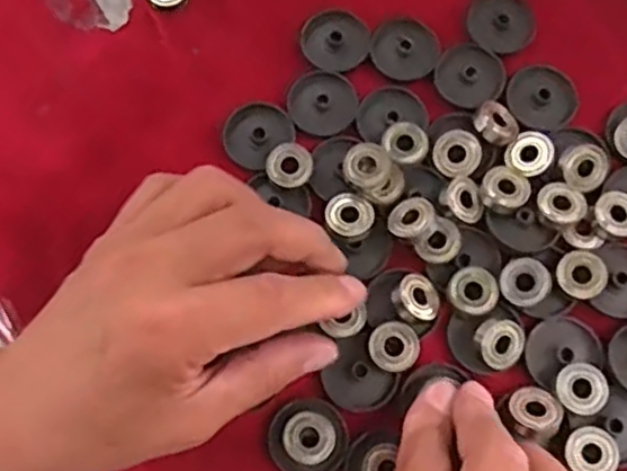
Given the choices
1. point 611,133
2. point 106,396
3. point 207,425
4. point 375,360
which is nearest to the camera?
point 106,396

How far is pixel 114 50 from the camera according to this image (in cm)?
37.3

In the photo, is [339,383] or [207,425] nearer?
[207,425]

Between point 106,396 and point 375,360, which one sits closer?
point 106,396

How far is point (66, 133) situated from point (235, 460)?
171mm

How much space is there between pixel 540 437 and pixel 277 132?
178 mm

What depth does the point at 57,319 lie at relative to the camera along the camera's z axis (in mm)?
269

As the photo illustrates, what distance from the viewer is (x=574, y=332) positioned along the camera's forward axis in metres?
0.330

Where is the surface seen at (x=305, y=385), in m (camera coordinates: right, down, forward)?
(-0.004, 0.065, 0.322)

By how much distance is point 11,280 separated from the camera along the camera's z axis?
33.5 centimetres

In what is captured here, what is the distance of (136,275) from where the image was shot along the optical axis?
0.250 meters

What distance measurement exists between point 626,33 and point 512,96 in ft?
0.213

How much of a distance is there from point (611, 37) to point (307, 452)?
9.67 inches

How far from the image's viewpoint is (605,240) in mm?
343

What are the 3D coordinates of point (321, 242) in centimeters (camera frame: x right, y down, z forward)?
(0.3, 0.3, 29.1)

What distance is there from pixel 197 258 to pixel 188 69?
0.149 meters

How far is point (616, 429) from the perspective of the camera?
1.037 ft

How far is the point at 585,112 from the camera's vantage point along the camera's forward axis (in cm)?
36.1

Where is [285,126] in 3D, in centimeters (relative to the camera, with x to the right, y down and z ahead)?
(-1.4, -5.1, 35.6)

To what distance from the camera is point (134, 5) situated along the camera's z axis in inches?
14.89

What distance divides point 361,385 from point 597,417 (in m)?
0.100

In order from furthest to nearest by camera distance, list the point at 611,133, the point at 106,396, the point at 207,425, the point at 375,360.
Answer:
1. the point at 611,133
2. the point at 375,360
3. the point at 207,425
4. the point at 106,396

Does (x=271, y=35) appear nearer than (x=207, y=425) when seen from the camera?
No
